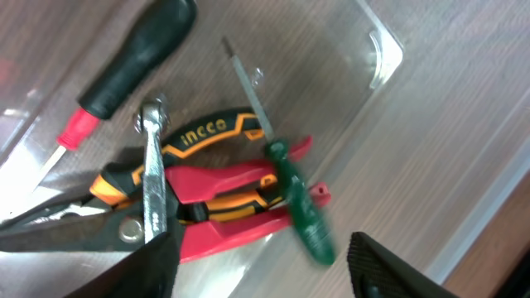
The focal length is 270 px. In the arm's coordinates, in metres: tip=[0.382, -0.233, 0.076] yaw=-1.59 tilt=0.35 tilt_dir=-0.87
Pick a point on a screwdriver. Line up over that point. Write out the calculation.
Screwdriver: pixel (310, 224)
Where the gripper would land: (236, 187)
Gap right in the image ≈ 0.033 m
Gap up in the image ≈ -0.013 m
Image right, in the arm's axes = (cos(yaw), sin(yaw)) = (cos(-1.59), sin(-1.59)) = (-0.019, -1.000)
Image up, in the arm's axes = (-sin(yaw), cos(yaw)) = (1.000, -0.019)
Move = gap right × image right + gap up × image up = 0.033 × (-0.019, -1.000) + (-0.013) × (1.000, -0.019) = (-0.014, -0.033) m
New position = tip + move = (0.382, -0.233) + (-0.014, -0.033) = (0.368, -0.266) m
Length of the move = √((-0.014)² + (-0.033)²) = 0.036 m
Lined up already (within 0.02 m)? 0.036 ≥ 0.02, so no
